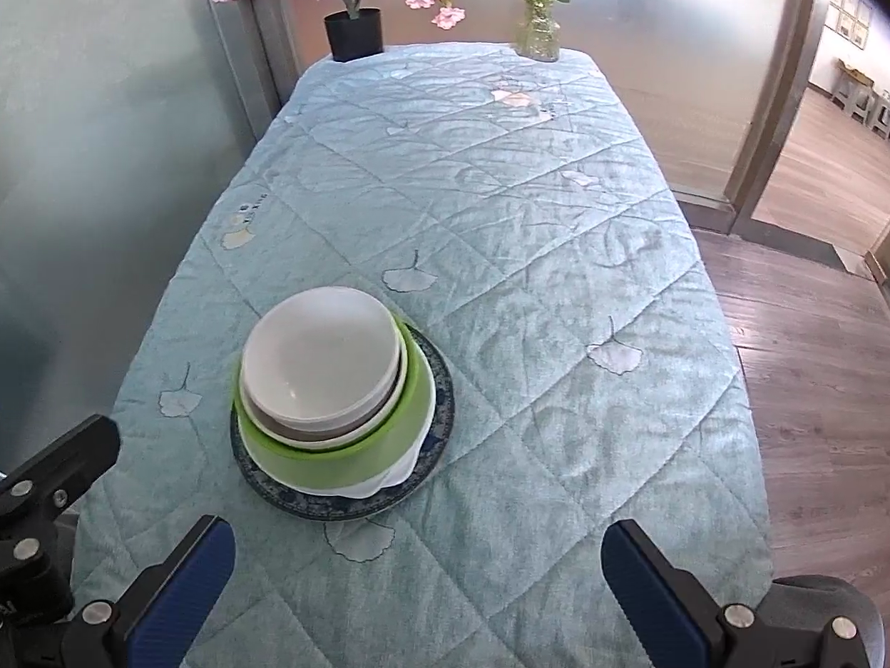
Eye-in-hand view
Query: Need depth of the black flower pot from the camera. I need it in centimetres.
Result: 66.1
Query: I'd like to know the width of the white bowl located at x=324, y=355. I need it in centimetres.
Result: 9.3
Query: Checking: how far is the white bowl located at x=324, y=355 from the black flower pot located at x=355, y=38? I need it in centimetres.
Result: 79.7
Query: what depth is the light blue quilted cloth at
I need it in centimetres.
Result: 43.1
